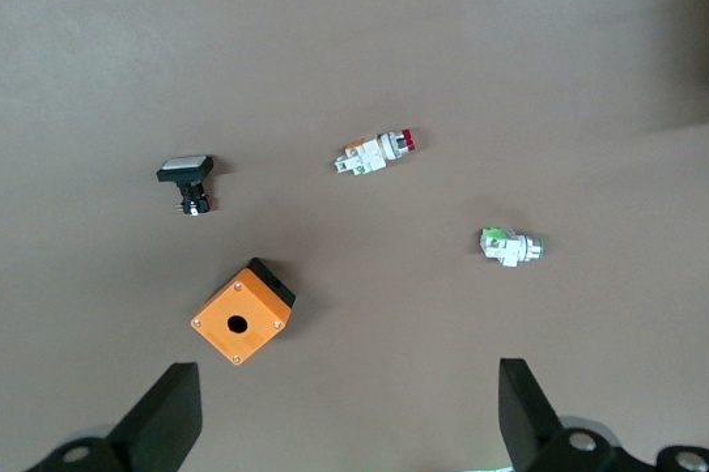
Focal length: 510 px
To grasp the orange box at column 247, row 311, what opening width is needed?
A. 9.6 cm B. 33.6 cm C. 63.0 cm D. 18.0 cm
A

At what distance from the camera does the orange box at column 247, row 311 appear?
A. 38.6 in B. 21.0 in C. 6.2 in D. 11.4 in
B

